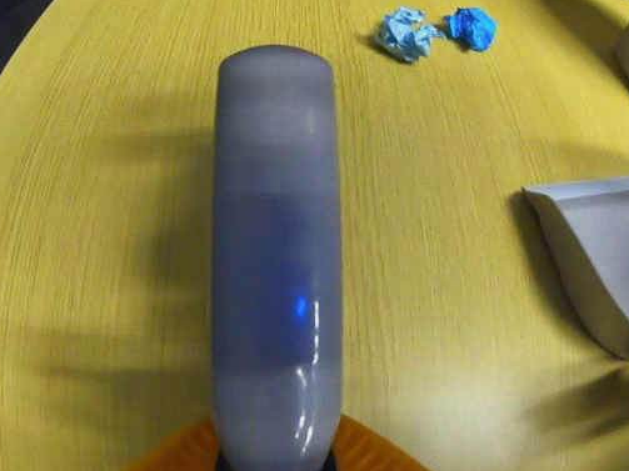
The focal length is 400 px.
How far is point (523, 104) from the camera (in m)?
0.25
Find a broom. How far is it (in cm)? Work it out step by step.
Pixel: (276, 264)
Endpoints: (211, 361), (340, 361)
Apparent size = 340 − 211 = 129 px
True size ≈ 3.6 cm
Distance from the camera = focal length × true size ÷ apparent size = 400 × 3.6 ÷ 129 = 11.2 cm
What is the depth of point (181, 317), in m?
0.19
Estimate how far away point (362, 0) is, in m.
0.29
